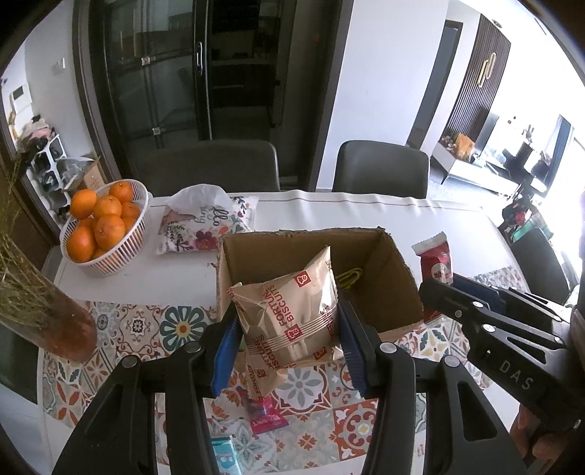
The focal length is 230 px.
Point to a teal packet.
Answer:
(225,453)

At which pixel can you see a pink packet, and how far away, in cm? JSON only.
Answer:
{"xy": [263, 420], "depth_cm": 25.2}

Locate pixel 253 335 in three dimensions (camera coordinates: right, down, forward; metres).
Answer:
(-0.016, 0.038, 0.094)

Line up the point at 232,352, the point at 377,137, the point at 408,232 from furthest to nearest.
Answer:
the point at 377,137 → the point at 408,232 → the point at 232,352

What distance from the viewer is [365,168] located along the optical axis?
60.9 centimetres

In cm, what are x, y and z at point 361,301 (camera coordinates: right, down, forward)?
(12.9, 9.5, 38.4)

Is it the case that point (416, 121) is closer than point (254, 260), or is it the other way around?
point (254, 260)

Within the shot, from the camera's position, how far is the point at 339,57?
854 millimetres

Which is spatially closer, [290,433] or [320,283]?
[320,283]

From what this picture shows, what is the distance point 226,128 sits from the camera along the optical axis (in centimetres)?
221.9

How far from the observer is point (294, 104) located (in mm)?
1289

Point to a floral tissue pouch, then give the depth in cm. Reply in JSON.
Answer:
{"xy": [205, 227], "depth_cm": 40.2}

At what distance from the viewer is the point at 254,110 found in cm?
258.9

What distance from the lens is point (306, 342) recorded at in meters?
0.096

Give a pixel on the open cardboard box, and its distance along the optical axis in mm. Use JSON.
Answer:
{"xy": [395, 277], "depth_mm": 291}

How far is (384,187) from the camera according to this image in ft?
2.122

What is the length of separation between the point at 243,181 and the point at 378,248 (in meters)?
0.371

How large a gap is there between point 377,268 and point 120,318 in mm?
472

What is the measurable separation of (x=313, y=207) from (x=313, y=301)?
462mm

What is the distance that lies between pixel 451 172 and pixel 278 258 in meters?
2.661

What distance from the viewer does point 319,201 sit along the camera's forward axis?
0.560m
